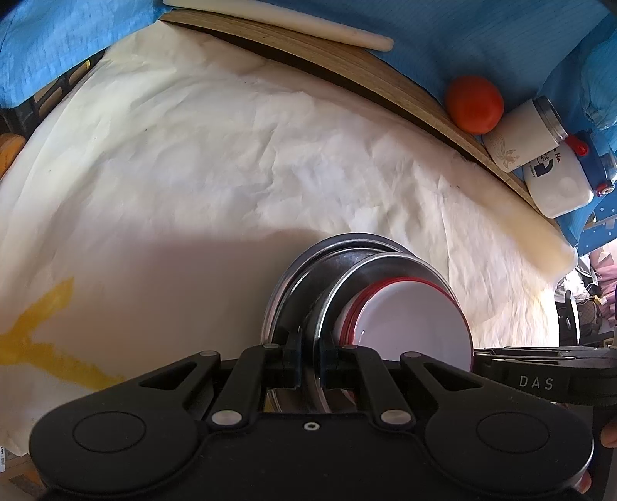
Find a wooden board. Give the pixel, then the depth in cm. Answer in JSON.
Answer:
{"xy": [346, 66], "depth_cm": 22.5}

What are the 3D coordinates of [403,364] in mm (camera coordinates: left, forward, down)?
(-31, 90, 34)

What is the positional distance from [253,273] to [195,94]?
177 millimetres

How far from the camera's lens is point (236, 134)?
0.731ft

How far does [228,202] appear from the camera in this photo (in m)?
0.20

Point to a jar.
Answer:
(563, 181)

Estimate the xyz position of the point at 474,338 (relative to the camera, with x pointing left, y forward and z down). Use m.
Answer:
(-0.177, 0.273, 0.080)

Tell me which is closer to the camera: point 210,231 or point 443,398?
point 443,398

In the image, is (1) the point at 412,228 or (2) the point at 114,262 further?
(1) the point at 412,228

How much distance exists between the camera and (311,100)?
26.7cm

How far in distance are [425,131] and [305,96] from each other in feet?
0.52

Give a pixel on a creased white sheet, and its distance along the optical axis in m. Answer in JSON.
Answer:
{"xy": [231, 154], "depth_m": 0.215}

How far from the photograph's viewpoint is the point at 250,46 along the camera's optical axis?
0.750 ft

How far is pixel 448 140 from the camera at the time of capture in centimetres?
31.9

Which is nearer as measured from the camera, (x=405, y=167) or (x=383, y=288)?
(x=383, y=288)

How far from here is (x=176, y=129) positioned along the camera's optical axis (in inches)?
7.83

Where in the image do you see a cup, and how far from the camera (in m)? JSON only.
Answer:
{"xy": [521, 134], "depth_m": 0.245}

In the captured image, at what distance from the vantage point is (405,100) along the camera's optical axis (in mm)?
246

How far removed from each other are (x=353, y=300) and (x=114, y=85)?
0.26 m

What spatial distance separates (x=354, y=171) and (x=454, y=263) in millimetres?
147

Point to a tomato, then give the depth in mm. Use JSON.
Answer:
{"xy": [476, 105], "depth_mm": 237}

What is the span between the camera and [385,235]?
10.12 inches
